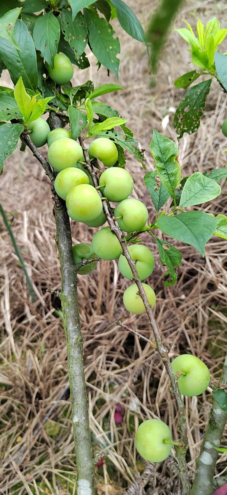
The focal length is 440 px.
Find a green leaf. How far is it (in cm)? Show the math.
Position in the image: (166, 161)
Edges: (154, 129), (174, 198)
Size in the image = √((174 - 154)² + (198 - 129)²) = 72 px
Actual size ≈ 6.3 cm
Depth = focal length · actual size / size in the image = 440 · 6.3 / 72 = 38.5 cm
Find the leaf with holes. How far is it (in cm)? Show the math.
Position in the image: (103, 41)
Edges: (88, 9), (117, 77)
Size in the image = √((117 - 88)² + (77 - 9)²) = 74 px
Actual size ≈ 8.3 cm
Depth = focal length · actual size / size in the image = 440 · 8.3 / 74 = 49.4 cm
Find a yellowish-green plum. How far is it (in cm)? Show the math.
Position in the image: (191, 375)
Edges: (182, 354), (200, 394)
Size in the image = √((200 - 182)² + (394 - 354)²) = 44 px
Actual size ≈ 3.9 cm
Depth = focal length · actual size / size in the image = 440 · 3.9 / 44 = 39.0 cm
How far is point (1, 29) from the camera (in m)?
0.302
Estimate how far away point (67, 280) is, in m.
0.425
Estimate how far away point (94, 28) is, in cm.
48.7
